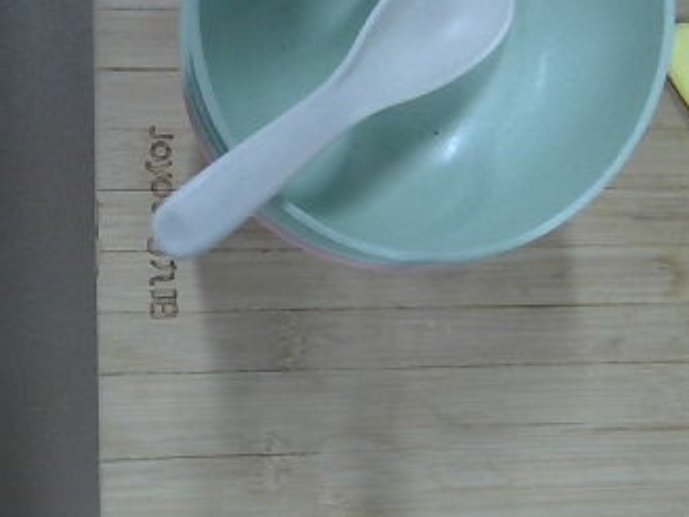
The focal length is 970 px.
<question>Need the farther of point (629,255) and point (503,135) from the camera.</question>
<answer>point (629,255)</answer>
<question>Need the farther of point (374,448) and point (223,40) from the camera.</question>
<answer>point (374,448)</answer>
<question>Need the farther of point (316,375) and point (322,196) from the camera.</question>
<answer>point (316,375)</answer>
